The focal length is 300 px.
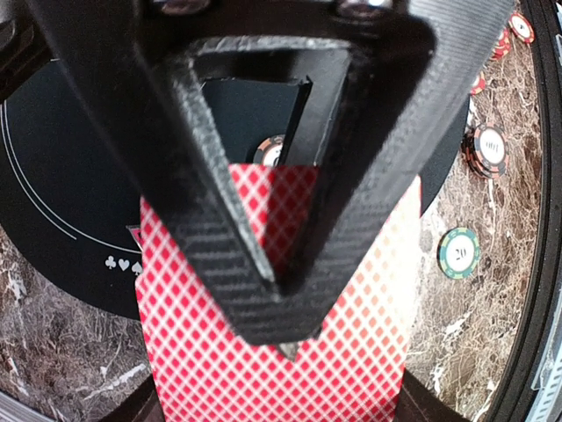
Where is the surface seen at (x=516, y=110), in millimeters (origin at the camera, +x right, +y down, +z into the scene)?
(223, -93, 202)

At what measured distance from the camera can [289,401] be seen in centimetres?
6.4

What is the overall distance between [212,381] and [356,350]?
0.035 metres

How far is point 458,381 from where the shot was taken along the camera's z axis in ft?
0.653

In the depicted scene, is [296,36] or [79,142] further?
[79,142]

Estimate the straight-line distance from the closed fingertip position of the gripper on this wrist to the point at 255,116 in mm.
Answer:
159

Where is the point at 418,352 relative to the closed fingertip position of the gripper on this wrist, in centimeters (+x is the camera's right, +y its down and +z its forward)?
(11.1, 5.6, 10.7)

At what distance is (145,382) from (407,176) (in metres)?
0.081

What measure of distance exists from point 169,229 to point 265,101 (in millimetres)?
175

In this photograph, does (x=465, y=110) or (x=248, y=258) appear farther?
(x=465, y=110)

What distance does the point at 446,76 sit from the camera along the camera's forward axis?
33mm

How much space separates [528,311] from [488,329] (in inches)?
2.11

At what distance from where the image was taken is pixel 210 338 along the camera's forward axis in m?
0.063

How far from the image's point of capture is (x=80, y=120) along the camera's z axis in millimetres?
196

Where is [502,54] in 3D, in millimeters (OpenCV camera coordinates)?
(203, -140, 187)

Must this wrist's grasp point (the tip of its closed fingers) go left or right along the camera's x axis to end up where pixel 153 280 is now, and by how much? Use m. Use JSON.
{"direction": "left", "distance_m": 0.029}

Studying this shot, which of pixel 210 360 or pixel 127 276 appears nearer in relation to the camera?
pixel 210 360

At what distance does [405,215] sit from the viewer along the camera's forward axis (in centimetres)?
6.0

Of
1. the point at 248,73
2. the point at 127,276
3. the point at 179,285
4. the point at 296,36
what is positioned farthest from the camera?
the point at 127,276

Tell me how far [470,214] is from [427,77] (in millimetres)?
214

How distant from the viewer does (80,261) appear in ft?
0.639

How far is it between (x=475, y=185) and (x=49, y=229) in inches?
13.42

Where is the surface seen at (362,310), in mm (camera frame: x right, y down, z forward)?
(20, 22, 62)

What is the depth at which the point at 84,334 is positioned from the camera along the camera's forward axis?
0.196 m

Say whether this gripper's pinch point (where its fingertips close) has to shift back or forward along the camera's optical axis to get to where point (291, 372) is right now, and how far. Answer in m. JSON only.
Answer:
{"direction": "back", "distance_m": 0.028}

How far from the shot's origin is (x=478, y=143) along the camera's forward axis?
0.617ft

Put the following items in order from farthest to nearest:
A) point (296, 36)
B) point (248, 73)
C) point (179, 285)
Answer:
point (248, 73)
point (179, 285)
point (296, 36)
